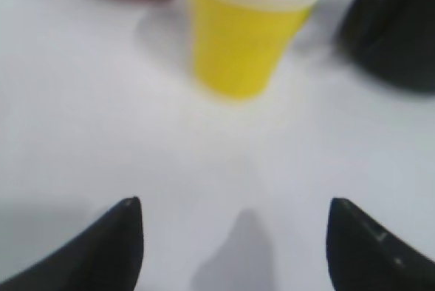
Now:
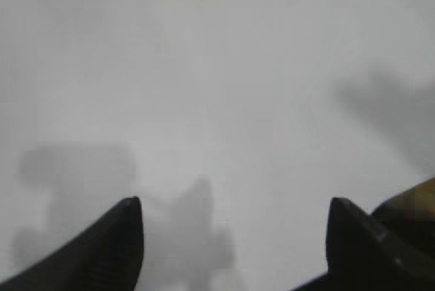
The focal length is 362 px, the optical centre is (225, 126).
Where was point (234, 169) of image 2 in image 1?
out of view
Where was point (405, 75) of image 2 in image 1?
out of view
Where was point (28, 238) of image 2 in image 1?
out of view
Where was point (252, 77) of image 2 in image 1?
out of view
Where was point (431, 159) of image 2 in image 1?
out of view
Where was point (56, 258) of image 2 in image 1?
on the gripper
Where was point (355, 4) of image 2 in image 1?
out of view
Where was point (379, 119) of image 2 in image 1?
out of view
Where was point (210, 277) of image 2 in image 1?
out of view
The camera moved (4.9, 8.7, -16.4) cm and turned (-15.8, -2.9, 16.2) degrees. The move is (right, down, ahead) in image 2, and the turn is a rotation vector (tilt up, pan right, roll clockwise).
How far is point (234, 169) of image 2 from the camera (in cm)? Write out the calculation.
Match in image 1: out of view, so can't triangulate
Depth ≈ 27.0 cm
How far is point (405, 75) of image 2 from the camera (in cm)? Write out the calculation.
Match in image 1: out of view, so can't triangulate
Depth ≈ 29.3 cm
